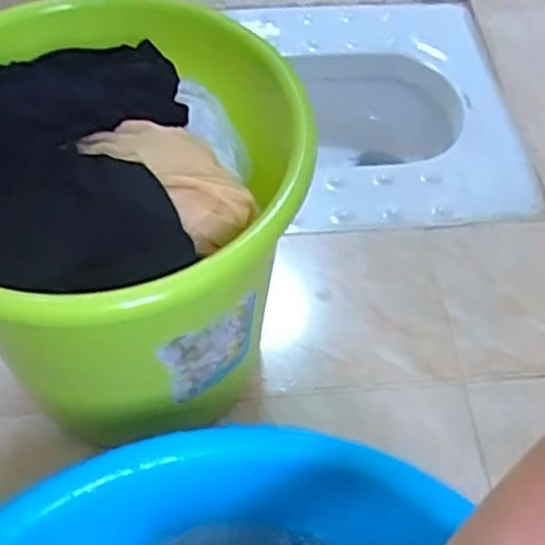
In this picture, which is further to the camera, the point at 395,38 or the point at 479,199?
the point at 395,38

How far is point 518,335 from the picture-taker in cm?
79.4

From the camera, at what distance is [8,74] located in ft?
1.873

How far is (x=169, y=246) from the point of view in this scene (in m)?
0.478

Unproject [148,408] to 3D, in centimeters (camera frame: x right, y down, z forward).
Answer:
(-10.6, 11.6, 63.2)

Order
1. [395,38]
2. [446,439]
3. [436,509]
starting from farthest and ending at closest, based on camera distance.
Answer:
[395,38] → [446,439] → [436,509]

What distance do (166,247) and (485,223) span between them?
1.699 ft

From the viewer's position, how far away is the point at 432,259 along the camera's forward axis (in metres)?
0.853

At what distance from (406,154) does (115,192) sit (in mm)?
691

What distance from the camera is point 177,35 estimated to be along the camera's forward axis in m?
0.617

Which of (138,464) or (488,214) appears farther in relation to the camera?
(488,214)

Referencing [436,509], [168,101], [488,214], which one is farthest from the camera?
[488,214]

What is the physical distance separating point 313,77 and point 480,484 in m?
0.650

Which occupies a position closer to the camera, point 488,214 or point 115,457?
point 115,457

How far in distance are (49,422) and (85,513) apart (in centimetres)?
18.7

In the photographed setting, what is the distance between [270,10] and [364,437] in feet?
2.180

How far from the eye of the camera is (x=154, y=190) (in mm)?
515

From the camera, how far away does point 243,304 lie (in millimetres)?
574

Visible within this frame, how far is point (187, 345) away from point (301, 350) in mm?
243

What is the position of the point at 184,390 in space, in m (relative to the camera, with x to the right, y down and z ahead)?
(-0.073, 0.097, 0.609)

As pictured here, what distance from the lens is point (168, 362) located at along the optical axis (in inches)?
22.25

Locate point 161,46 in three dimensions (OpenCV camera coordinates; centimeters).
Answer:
(-9.3, -18.9, 63.1)

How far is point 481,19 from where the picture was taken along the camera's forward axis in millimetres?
1081
